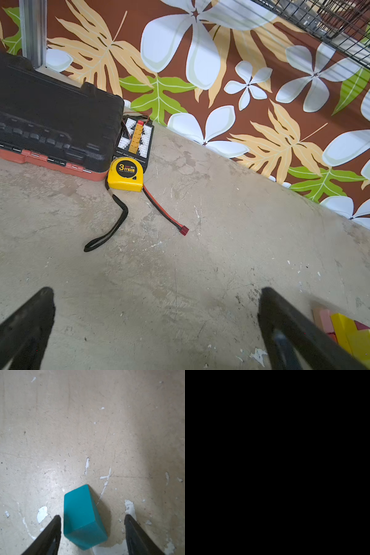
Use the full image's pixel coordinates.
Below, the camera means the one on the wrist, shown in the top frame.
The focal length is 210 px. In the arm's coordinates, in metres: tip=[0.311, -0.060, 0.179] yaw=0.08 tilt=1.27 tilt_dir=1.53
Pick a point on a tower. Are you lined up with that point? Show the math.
Tower: at (361, 336)
Spot straight below the gripper: (90, 359)
Gap right in the picture ≈ 0.329 m
Gap up in the picture ≈ 0.024 m
Picture right, in the arm's axes = (cos(yaw), sin(yaw)) = (cos(0.08), sin(0.08)) = (0.997, 0.080)
Picture up, in the arm's axes = (-sin(yaw), cos(yaw)) = (-0.080, 0.997)
Move = gap right × picture right + gap up × picture up = 0.329 × (0.997, 0.080) + 0.024 × (-0.080, 0.997) = (0.326, 0.050) m
New position = tip + move = (0.311, -0.060) + (0.326, 0.050) = (0.637, -0.010) m
Distance to move = √(0.326² + 0.050²) = 0.330 m
Lined up (within 0.02 m)? 0.330 ≥ 0.02, so no
